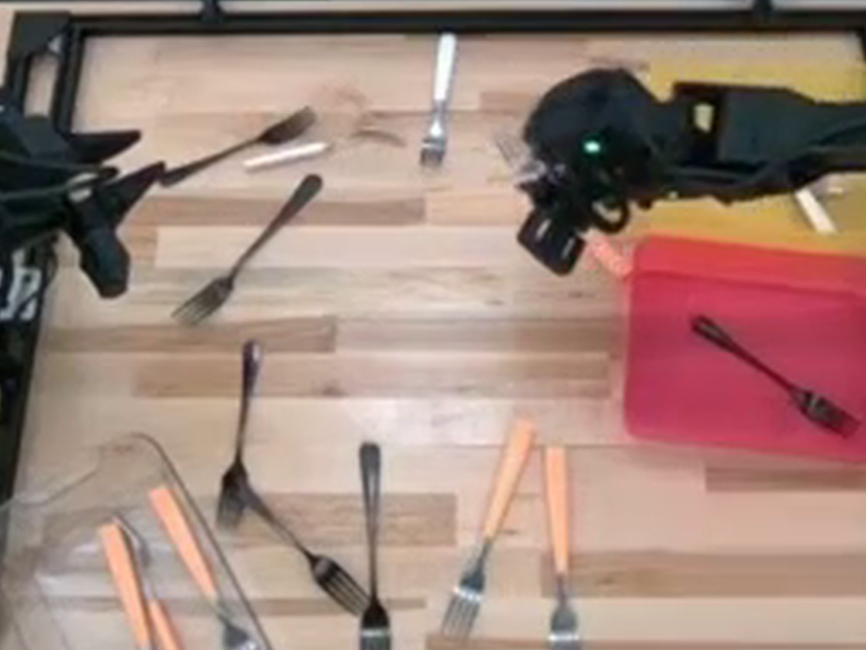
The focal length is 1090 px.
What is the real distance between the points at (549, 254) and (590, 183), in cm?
6.7
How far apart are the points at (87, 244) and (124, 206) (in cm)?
7.3
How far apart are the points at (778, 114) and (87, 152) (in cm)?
52.2
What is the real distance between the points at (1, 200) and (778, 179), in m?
0.545
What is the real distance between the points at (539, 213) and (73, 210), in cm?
35.5
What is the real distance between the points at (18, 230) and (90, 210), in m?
0.051
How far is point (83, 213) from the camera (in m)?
0.797
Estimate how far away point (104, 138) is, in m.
0.858
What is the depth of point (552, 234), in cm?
87.0
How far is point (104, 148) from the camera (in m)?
0.864
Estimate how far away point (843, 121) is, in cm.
73.0
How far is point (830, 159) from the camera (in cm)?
73.0
